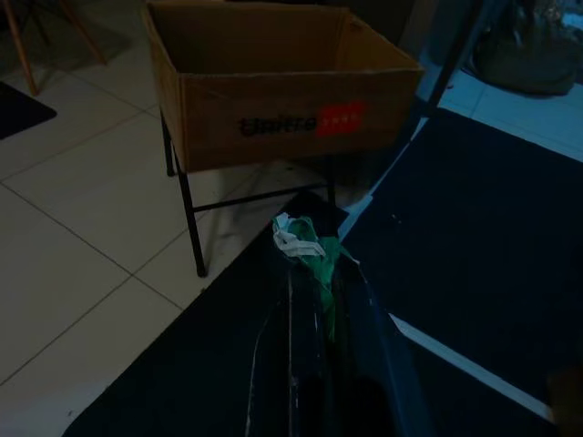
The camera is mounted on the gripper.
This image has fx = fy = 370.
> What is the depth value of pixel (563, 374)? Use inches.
32.6
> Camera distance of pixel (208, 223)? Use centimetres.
105.4
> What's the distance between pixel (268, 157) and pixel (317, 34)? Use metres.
0.376
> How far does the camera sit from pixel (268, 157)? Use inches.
26.1
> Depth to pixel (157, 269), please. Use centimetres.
92.7
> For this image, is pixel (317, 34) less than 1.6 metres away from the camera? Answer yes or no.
yes
